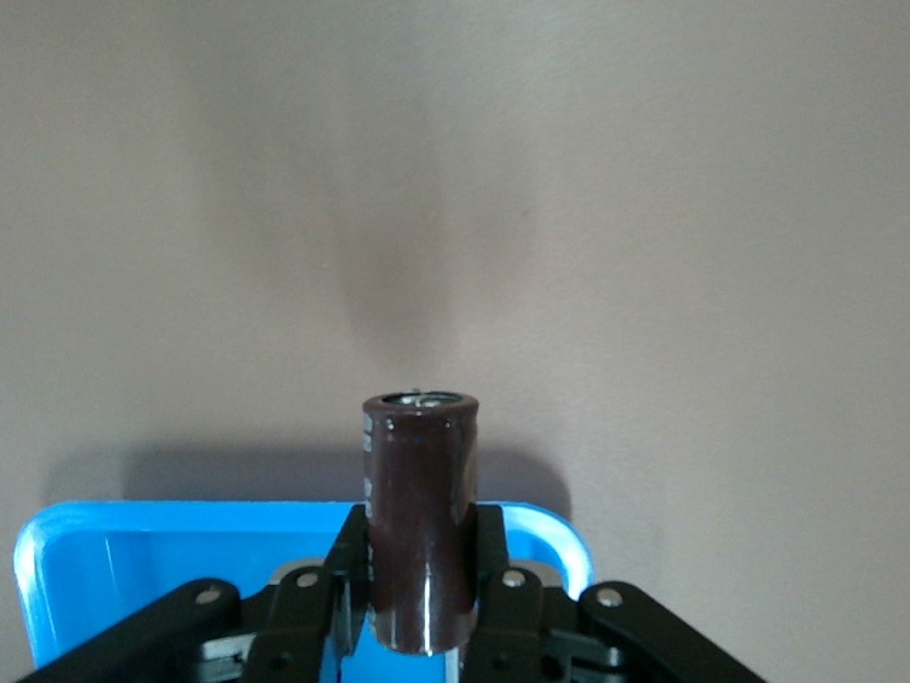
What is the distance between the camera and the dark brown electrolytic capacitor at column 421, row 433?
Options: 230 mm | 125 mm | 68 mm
125 mm
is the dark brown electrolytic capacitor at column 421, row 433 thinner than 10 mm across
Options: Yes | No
No
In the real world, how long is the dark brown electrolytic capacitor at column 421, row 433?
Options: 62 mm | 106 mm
62 mm
